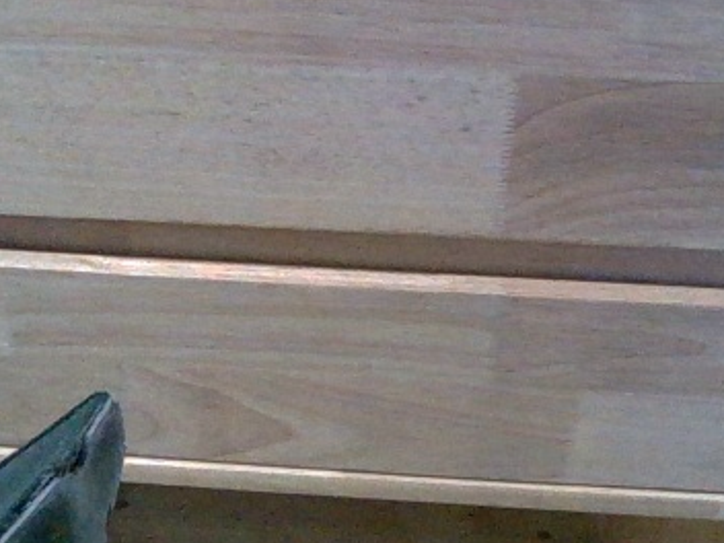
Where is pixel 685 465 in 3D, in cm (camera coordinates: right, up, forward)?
(18.3, -11.0, 46.1)

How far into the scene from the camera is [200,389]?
0.460 meters

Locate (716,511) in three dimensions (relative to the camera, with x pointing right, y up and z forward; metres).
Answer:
(0.207, -0.140, 0.476)

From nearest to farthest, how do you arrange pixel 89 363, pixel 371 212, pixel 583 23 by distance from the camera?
pixel 583 23 < pixel 371 212 < pixel 89 363

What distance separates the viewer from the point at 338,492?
0.496 m

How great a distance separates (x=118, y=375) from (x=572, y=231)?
0.846 ft

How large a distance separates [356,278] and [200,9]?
14.8cm

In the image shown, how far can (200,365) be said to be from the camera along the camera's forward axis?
449mm

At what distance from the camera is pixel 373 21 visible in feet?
1.100

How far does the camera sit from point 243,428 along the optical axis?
1.555ft

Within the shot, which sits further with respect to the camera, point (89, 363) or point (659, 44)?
point (89, 363)

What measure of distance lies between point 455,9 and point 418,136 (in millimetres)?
59

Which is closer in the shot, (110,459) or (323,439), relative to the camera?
(110,459)

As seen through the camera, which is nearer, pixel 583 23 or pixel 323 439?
pixel 583 23

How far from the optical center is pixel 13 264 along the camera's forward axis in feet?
1.385

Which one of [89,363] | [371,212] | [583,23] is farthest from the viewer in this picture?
[89,363]

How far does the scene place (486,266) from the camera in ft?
1.343

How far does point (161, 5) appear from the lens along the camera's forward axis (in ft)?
1.114

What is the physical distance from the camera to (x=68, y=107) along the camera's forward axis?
370 millimetres

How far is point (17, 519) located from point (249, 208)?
0.320 meters

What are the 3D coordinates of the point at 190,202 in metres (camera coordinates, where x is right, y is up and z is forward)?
(-0.082, 0.033, 0.394)

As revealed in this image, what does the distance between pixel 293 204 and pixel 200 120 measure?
58 millimetres

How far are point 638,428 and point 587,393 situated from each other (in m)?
0.039
